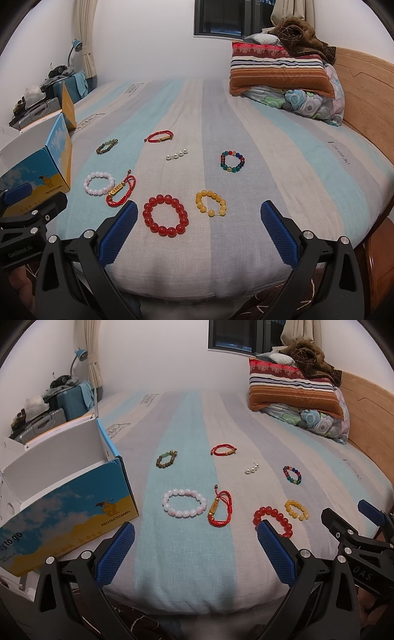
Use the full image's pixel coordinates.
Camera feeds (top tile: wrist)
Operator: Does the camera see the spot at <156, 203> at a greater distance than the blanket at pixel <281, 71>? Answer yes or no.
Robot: No
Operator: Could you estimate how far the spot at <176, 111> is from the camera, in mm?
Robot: Close to 595mm.
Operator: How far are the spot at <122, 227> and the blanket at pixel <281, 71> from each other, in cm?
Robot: They're about 93.1cm apart.
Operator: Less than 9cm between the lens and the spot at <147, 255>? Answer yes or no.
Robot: No
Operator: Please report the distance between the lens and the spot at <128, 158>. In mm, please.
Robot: Looks like 324mm.
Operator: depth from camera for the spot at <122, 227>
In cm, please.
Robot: Maybe 8.1cm.
